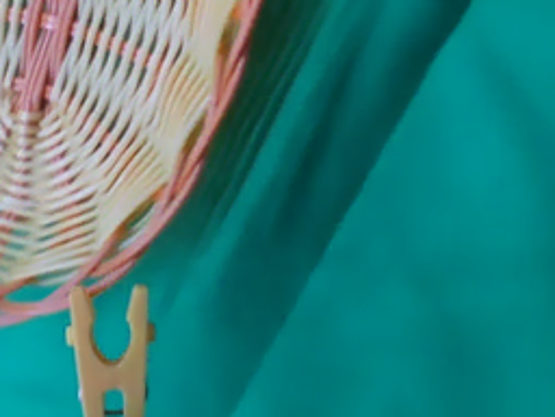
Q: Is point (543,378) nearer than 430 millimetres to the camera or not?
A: Yes.
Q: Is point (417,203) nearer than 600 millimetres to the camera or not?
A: Yes.
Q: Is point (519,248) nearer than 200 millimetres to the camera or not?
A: No.
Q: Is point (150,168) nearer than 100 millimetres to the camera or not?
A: No.
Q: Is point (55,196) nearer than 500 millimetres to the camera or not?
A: Yes.
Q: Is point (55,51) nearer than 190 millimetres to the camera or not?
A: No.
